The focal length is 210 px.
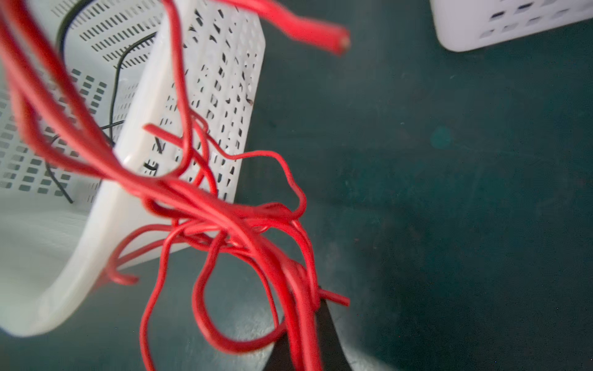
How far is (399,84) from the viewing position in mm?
156

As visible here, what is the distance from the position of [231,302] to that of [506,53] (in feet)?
0.826

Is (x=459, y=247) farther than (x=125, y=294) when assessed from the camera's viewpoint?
No

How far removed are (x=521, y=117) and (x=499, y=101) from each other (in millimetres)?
15

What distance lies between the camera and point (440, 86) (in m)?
0.144

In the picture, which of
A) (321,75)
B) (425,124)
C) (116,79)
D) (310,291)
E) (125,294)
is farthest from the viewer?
(116,79)

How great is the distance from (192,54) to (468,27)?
0.153 meters

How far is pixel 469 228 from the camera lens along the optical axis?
11.7 centimetres

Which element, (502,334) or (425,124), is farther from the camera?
(425,124)

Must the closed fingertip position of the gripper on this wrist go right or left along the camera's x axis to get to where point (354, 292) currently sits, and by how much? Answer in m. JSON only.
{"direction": "right", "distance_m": 0.031}

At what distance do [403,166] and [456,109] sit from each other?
48mm

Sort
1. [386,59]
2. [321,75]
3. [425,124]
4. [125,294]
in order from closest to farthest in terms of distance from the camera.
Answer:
1. [425,124]
2. [386,59]
3. [321,75]
4. [125,294]

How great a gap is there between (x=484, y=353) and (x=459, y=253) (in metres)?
0.044

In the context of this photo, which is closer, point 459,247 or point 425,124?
point 459,247

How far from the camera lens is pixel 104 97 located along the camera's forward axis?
1.017 feet

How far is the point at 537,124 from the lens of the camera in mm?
118

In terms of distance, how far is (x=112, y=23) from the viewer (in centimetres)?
25.0

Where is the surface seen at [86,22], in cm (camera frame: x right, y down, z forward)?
(-27.0, -18.0, 25.5)

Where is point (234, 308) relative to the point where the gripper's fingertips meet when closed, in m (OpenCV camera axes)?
(-0.054, 0.042, 0.065)

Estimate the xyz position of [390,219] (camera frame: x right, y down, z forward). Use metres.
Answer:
(0.054, 0.025, 0.134)

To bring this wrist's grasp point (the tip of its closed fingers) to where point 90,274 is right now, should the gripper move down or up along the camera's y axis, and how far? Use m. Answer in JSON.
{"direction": "up", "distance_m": 0.021}

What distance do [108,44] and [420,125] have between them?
15.40 inches

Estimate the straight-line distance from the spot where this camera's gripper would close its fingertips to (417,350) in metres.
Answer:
0.073

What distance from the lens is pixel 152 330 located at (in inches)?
7.22

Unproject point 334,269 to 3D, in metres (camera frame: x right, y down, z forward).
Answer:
(0.019, 0.056, 0.139)

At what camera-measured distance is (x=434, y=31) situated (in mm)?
157

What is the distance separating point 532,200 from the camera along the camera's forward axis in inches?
4.34
